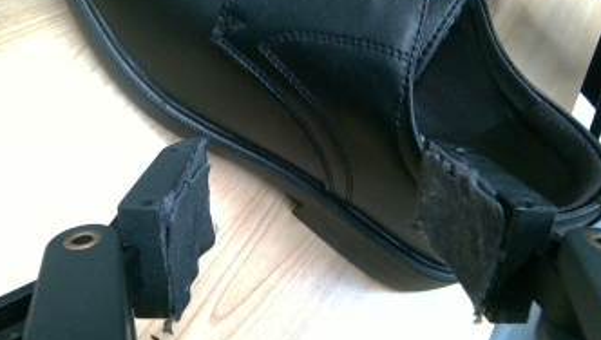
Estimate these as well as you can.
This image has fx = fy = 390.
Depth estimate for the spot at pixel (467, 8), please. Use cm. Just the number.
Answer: 15.5
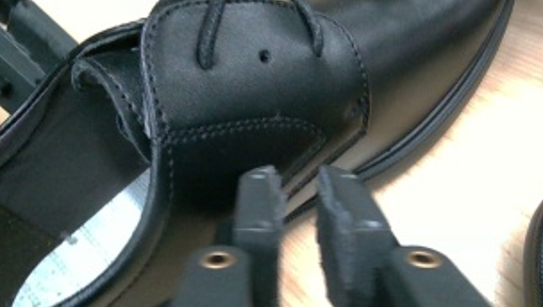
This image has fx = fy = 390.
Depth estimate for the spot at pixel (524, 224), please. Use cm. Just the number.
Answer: 15.3
